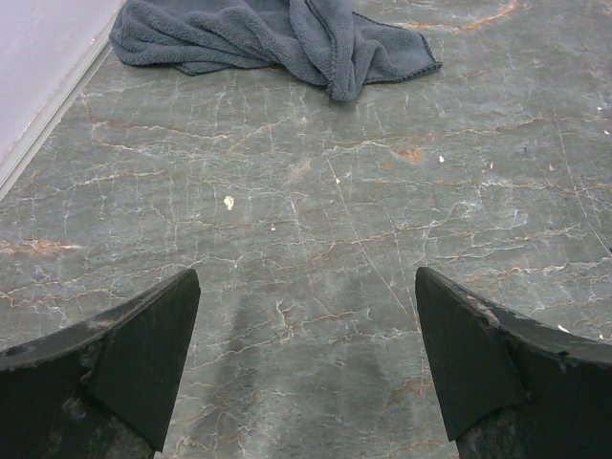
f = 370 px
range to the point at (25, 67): 314 mm.
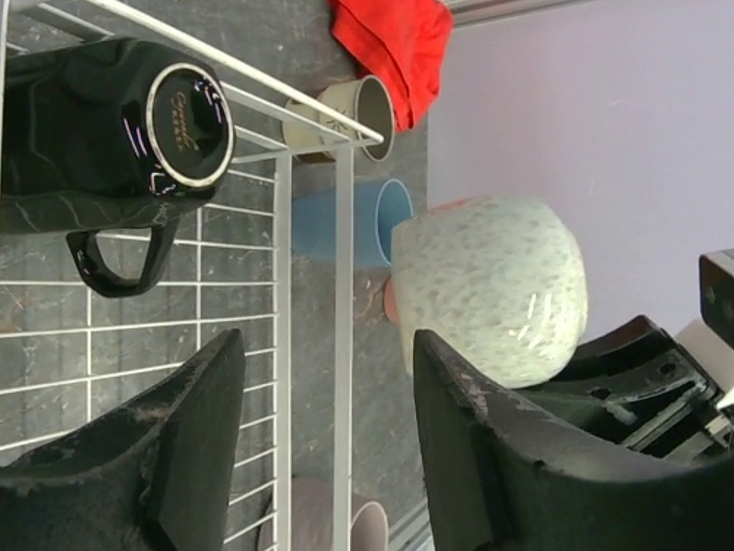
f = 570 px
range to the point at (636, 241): 778 mm.
